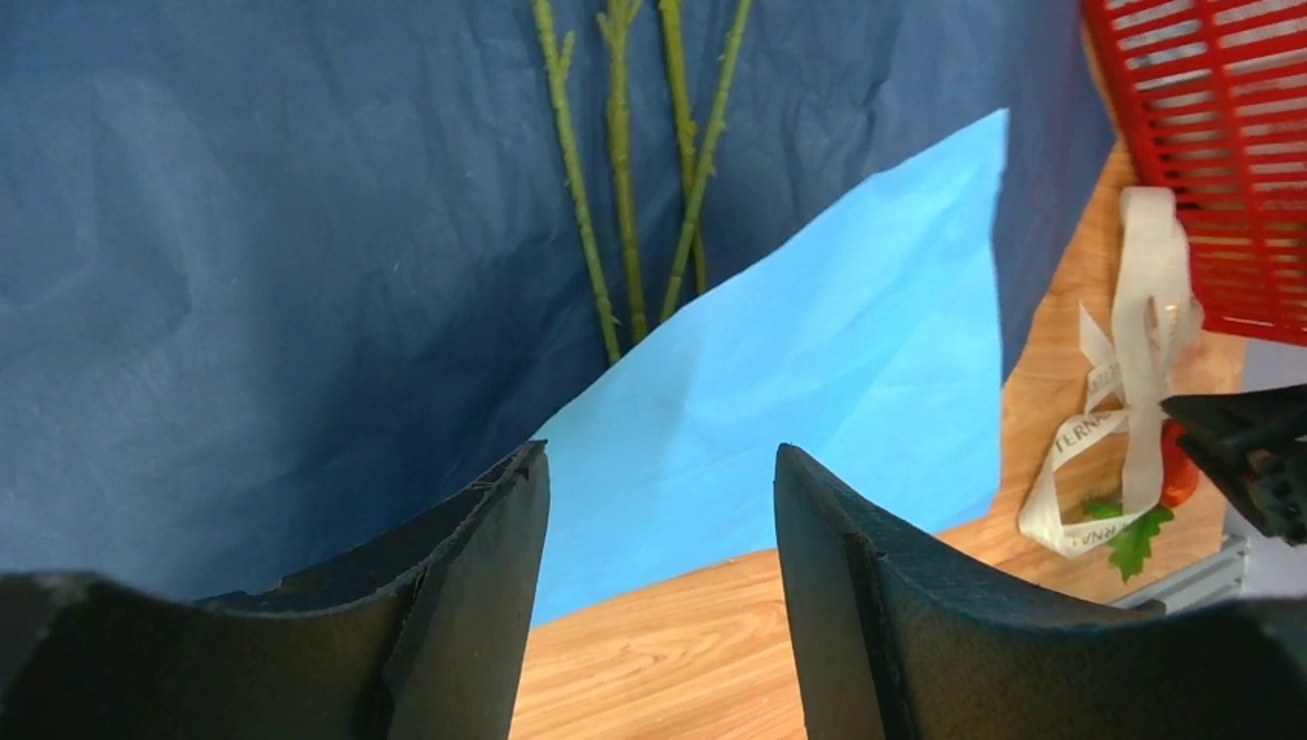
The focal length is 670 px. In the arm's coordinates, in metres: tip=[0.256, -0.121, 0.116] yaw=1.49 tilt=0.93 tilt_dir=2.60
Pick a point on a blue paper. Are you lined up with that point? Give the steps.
Blue paper: at (833, 358)
Spot straight below the gripper: (501, 399)
Offset right in the image: about 0.108 m
Offset up in the image: about 0.017 m
Image right, in the arm's axes = (cos(yaw), sin(yaw)) = (cos(1.49), sin(1.49)) = (0.081, 0.997)
Image up, in the arm's axes = (-sin(yaw), cos(yaw)) = (-0.997, 0.081)
Move = offset right * image right + offset up * image up = 0.108 * (0.081, 0.997) + 0.017 * (-0.997, 0.081) = (-0.008, 0.109) m
Goal = tip + move = (0.256, -0.121) + (-0.008, 0.109) = (0.248, -0.012) m
Length of the move = sqrt((-0.008)^2 + 0.109^2) = 0.109 m
Lined up (within 0.02 m)? 0.109 >= 0.02, so no
